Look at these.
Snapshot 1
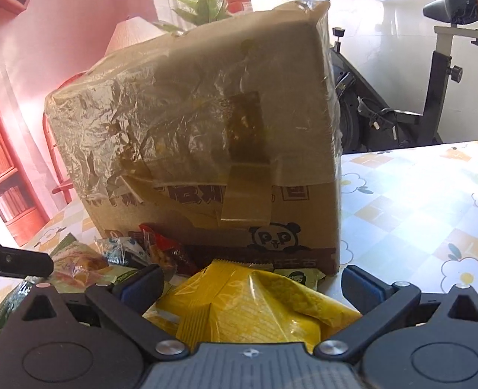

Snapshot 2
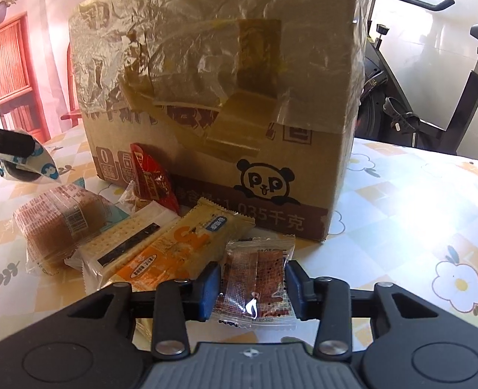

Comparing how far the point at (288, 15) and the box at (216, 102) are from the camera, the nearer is the point at (288, 15).
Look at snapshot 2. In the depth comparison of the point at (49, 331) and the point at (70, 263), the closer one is the point at (49, 331).
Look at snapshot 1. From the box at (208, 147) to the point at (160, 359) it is 16.8 cm.
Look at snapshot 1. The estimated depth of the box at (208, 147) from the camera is 20.4 cm.
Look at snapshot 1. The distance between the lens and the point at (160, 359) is 5.2 cm.
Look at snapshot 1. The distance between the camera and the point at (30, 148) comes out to 77.2 cm.
